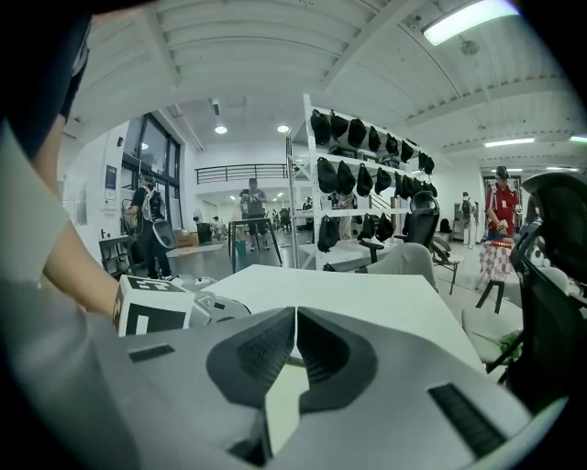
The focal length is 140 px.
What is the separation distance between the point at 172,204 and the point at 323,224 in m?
6.098

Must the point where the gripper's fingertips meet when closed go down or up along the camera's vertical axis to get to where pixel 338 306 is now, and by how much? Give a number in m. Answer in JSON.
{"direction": "down", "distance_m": 0.147}

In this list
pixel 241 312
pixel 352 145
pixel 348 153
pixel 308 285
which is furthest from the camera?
pixel 348 153

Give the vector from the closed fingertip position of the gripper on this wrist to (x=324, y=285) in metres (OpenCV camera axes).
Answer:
(0.114, 0.128, 0.396)

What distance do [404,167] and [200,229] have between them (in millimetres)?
6589

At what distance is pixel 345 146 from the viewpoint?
3.859 feet

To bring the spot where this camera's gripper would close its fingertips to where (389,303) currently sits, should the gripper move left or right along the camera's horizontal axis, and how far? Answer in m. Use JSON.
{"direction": "right", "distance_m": 0.275}

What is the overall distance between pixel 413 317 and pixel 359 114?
3095mm

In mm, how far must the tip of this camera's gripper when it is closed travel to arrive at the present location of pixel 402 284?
505

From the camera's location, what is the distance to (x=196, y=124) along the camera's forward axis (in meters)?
3.918

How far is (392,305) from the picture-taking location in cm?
32.2

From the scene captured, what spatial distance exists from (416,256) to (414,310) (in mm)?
690

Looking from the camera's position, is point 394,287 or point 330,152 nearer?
point 394,287

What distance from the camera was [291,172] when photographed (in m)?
1.459

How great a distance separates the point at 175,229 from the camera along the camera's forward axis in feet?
14.453

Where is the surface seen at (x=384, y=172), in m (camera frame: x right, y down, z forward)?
(0.815, -0.596, 1.077)

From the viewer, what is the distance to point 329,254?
47.69 inches

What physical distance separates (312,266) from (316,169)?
33.88 inches

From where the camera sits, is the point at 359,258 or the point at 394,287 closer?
the point at 394,287

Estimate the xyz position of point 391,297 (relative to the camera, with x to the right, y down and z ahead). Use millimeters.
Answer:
(290, 185, 354)

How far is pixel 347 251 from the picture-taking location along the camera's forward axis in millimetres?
1252

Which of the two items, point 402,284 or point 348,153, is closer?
point 402,284

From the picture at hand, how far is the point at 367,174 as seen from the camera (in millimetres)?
1005

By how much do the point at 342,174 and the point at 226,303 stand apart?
1032 mm

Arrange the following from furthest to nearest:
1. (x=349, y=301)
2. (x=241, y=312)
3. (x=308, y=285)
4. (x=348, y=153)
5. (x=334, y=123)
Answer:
(x=348, y=153), (x=334, y=123), (x=308, y=285), (x=349, y=301), (x=241, y=312)

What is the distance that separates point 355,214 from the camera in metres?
1.079

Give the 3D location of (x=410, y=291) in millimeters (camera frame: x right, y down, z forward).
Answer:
(371, 176, 357)
